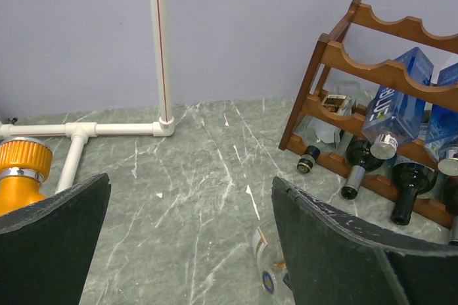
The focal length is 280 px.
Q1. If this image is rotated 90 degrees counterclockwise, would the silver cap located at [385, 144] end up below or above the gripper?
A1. above

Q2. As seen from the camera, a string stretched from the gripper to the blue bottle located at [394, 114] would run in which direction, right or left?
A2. right

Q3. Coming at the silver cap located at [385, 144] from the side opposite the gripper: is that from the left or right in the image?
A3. right

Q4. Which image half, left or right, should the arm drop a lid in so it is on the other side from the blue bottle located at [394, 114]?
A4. left

